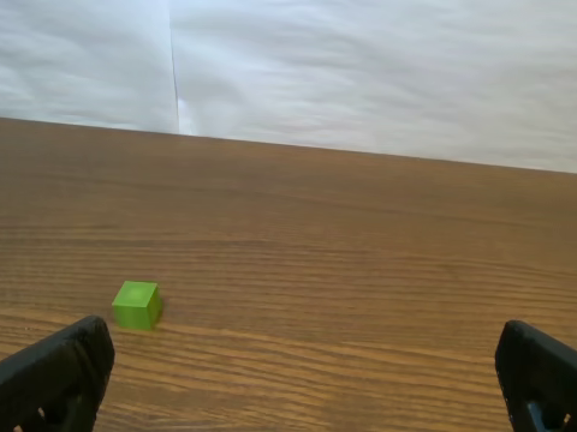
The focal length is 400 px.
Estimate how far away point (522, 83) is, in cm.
56.3
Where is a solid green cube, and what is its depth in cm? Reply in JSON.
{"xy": [137, 304], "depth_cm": 29.7}
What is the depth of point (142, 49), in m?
0.573
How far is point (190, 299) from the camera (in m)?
0.337
